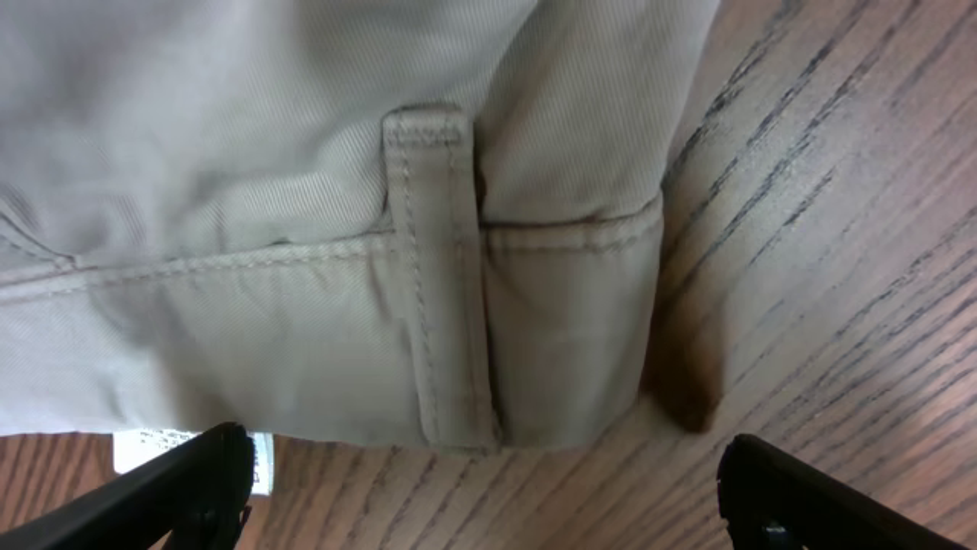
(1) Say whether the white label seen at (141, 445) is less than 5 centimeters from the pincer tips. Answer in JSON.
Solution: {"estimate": false}
